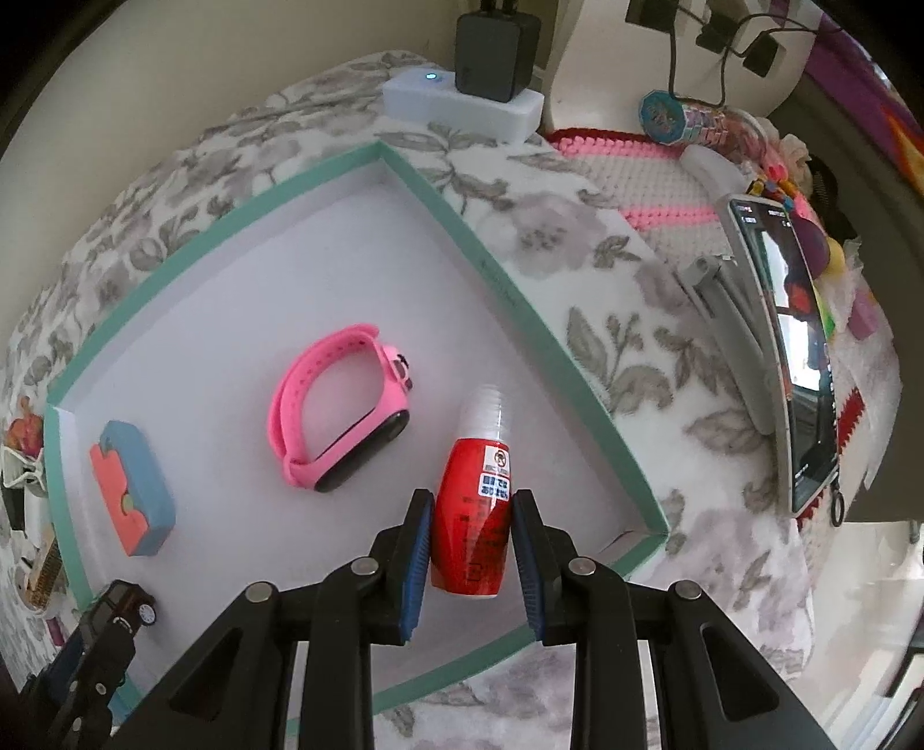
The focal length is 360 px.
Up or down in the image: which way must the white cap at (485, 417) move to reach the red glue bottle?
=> down
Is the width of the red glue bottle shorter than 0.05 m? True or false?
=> true
